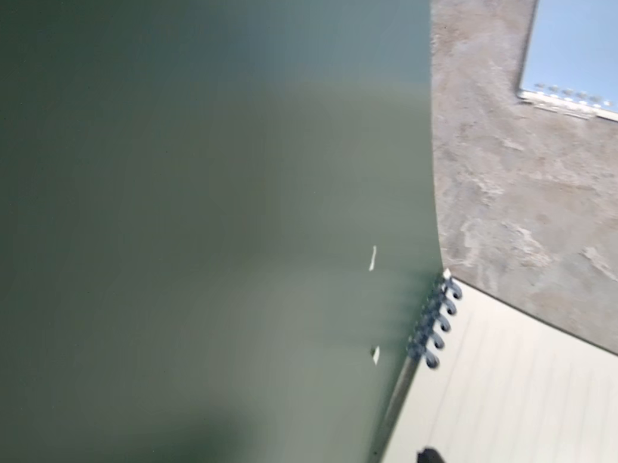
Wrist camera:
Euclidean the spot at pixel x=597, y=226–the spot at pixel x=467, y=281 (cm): 9
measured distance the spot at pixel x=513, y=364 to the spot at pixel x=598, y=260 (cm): 8
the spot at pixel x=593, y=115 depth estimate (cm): 27
